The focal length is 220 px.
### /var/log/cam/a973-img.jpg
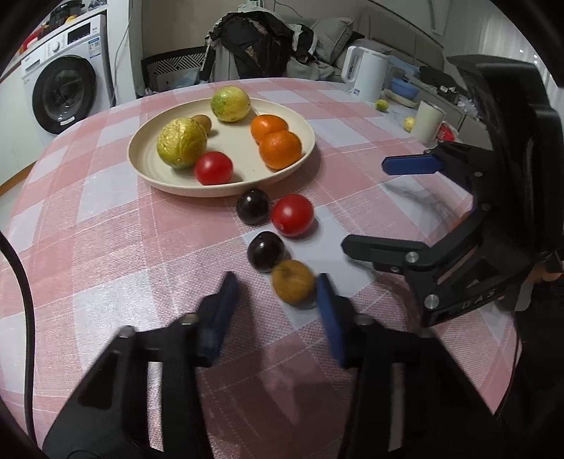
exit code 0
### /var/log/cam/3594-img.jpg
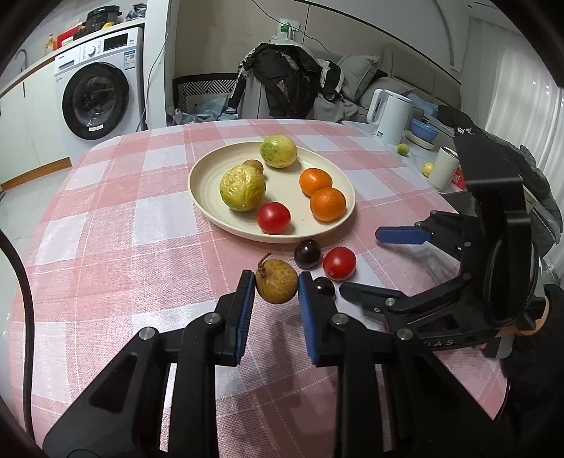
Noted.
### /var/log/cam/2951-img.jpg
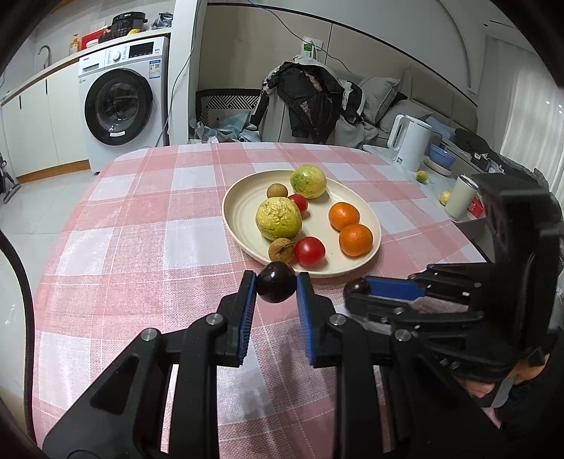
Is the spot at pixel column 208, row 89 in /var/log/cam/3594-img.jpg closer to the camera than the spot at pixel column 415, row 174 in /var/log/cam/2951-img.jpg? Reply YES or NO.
NO
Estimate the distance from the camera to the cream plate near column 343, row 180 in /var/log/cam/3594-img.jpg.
about 29.1cm
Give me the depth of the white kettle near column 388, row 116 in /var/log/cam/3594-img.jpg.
about 82.8cm
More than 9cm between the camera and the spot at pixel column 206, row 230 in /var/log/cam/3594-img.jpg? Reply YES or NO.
YES
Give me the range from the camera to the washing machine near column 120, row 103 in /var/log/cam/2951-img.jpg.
about 107.8cm
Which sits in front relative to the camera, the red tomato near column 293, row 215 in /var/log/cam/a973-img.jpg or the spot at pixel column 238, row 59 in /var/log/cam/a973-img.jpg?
the red tomato near column 293, row 215 in /var/log/cam/a973-img.jpg
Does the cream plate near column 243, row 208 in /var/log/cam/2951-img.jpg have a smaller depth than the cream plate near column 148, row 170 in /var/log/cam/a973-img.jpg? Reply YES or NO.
NO
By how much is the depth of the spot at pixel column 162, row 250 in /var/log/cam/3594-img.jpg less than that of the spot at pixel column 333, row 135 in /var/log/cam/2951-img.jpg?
112.3cm
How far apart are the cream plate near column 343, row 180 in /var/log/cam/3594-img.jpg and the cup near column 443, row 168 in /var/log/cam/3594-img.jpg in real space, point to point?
about 55.6cm
